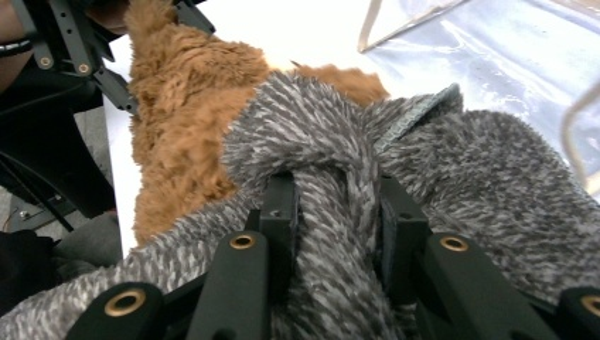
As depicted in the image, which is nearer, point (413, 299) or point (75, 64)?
point (413, 299)

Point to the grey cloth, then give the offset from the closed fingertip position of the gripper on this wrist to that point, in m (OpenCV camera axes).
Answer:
[480, 176], offset (0.047, -0.005, -0.018)

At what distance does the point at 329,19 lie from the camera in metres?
0.400

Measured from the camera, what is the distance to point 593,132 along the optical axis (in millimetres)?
230

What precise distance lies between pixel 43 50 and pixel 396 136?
8.56 inches

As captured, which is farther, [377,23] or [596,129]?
[377,23]

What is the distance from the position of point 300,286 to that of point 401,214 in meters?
0.029

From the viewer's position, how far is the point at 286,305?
0.069 m

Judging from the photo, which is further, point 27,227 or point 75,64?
point 27,227

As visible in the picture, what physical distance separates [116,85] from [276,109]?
15.6 centimetres

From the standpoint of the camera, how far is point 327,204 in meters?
0.080

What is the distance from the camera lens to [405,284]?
0.243 ft

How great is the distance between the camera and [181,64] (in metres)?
0.196

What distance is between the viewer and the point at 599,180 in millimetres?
207

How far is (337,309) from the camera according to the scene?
0.214ft

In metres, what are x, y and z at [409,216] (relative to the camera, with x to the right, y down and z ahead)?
(0.026, 0.011, 0.073)

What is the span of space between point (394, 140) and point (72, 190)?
0.544m

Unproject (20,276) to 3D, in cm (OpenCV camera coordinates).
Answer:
(-24.1, 9.2, 26.4)
